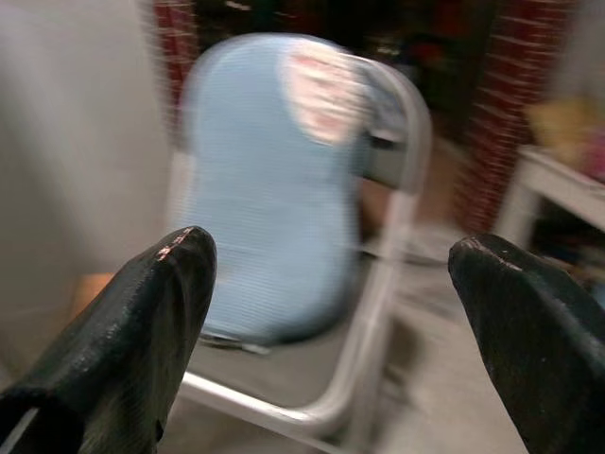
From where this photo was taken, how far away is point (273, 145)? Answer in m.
roughly 0.60 m
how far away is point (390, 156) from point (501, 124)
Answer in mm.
roughly 695 mm
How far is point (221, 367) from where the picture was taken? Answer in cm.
roughly 54 cm
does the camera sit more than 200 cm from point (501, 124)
no
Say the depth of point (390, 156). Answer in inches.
roughly 24 in
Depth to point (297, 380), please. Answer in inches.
roughly 20 in
